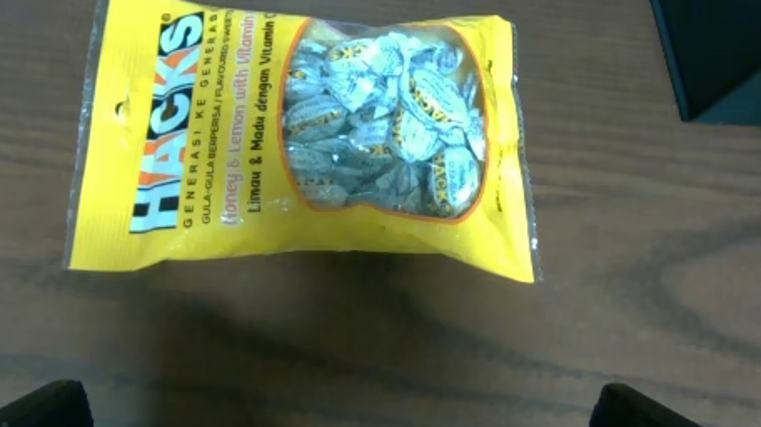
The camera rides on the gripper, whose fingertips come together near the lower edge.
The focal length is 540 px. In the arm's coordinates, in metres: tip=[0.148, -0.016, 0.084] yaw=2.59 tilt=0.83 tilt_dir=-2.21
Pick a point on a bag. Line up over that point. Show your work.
Bag: at (289, 134)
Spot straight below the gripper: (306, 419)
Gap right in the picture ≈ -0.009 m
Gap up in the picture ≈ 0.092 m
Picture right, in the arm's axes = (cos(yaw), sin(yaw)) = (cos(2.59), sin(2.59)) = (-0.852, 0.524)
Picture up, in the arm's axes = (-sin(yaw), cos(yaw)) = (-0.524, -0.852)
Move = gap right · picture right + gap up · picture up = -0.009 · (-0.852, 0.524) + 0.092 · (-0.524, -0.852) = (-0.041, -0.083) m
New position = tip + move = (0.148, -0.016) + (-0.041, -0.083) = (0.107, -0.099) m
Length of the move = √((-0.041)² + (-0.083)²) = 0.093 m
Lined up to begin with (within 0.02 m)? 0.093 ≥ 0.02, so no
